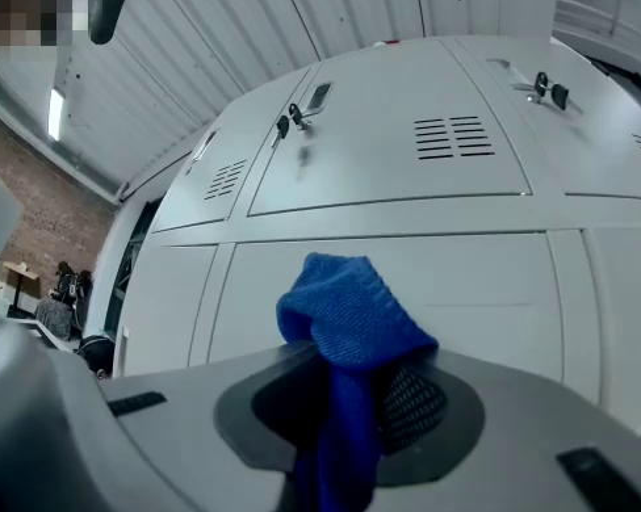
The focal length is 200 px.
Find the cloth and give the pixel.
(351,320)
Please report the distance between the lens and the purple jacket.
The camera can't see the purple jacket from here.
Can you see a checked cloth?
No.
